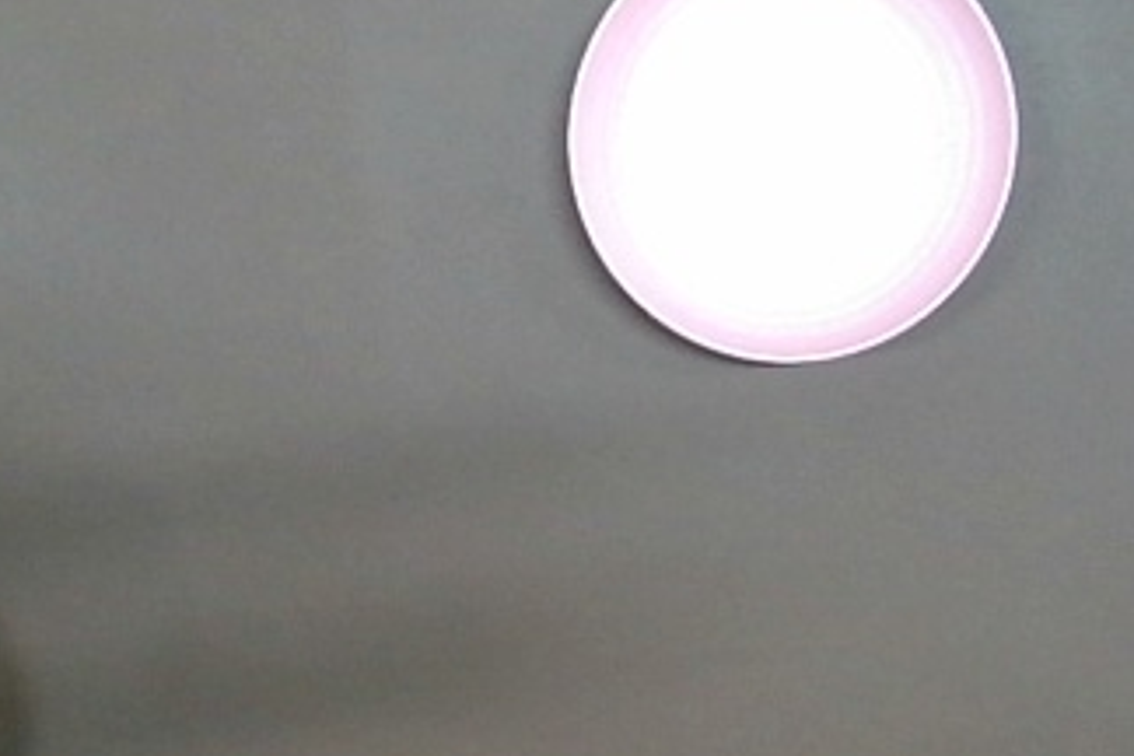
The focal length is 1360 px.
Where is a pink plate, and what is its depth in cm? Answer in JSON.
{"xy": [792, 110], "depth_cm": 60.8}
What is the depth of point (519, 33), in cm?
61.6
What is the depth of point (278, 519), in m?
0.653
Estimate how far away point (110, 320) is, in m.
0.643
